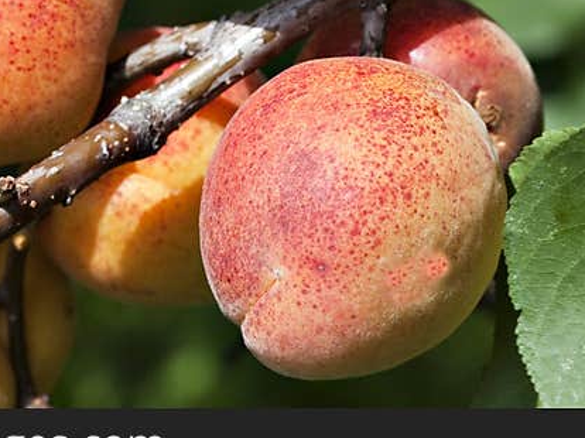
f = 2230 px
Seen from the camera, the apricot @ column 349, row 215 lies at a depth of 0.341 metres.
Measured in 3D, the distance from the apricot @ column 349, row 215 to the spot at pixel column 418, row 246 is 0.012 metres.
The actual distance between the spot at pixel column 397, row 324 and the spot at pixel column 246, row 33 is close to 0.062 metres.
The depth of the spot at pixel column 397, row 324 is 0.346 metres.
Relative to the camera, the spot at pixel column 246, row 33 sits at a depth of 0.380 metres.
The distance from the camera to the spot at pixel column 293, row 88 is 0.356 metres.
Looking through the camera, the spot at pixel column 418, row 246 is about 0.342 metres away.
